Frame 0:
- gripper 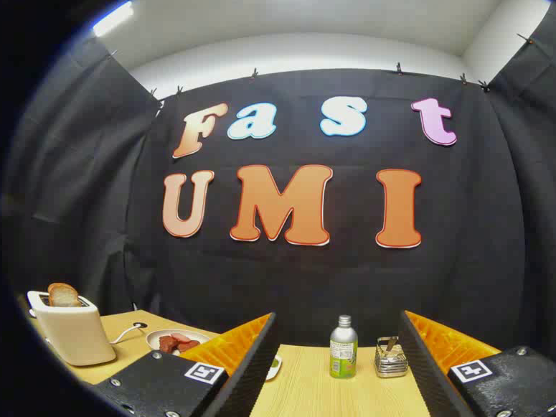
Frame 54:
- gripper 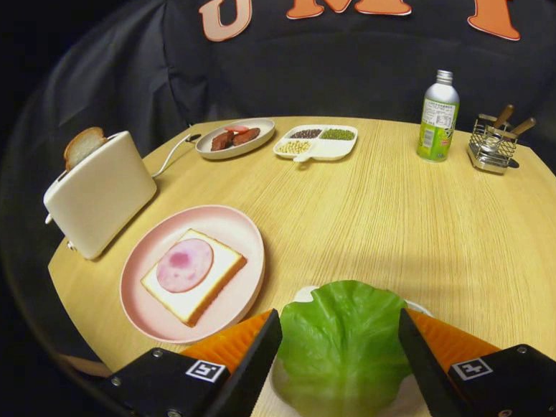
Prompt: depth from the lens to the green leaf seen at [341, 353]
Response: About 4.8 inches

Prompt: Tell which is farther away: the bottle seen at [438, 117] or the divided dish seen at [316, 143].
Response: The divided dish

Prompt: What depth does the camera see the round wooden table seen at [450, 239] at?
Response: About 8.7 inches

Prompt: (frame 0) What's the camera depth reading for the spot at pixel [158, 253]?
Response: About 40.4 inches

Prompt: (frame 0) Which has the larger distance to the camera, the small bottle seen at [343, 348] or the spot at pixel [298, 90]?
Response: The spot at pixel [298, 90]

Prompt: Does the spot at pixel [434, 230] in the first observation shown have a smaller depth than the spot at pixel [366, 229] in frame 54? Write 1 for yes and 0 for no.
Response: 0

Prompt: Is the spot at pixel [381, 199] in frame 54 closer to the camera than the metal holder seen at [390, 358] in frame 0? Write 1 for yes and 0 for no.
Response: 1

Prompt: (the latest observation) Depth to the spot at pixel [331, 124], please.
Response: About 22.1 inches

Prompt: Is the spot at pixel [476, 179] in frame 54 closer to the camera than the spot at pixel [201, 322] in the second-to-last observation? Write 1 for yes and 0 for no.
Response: 1

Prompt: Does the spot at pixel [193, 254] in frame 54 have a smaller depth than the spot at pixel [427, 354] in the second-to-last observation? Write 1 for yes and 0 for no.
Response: 0

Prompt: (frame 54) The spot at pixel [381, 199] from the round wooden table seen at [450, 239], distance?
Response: About 4.5 inches

